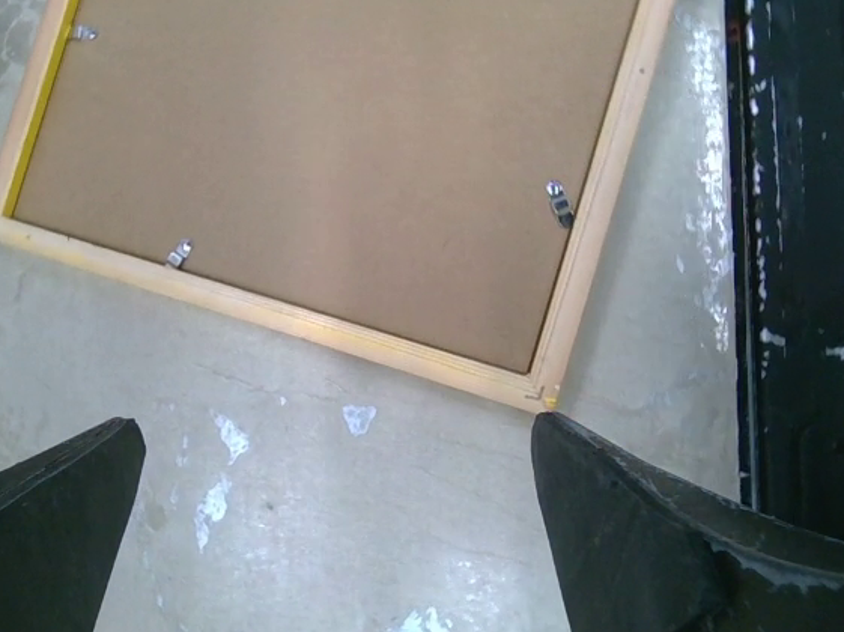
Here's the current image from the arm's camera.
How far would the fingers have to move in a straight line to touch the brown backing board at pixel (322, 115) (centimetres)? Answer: 24.8 centimetres.
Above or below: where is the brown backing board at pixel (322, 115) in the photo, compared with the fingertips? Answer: Above.
